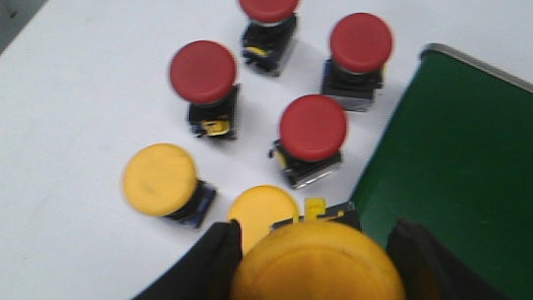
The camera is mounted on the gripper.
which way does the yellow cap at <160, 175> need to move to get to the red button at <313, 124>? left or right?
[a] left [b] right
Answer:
b
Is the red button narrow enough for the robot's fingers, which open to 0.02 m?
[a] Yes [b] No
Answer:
b
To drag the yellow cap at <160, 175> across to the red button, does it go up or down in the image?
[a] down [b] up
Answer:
b
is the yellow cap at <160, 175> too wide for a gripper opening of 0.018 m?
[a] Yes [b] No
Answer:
a
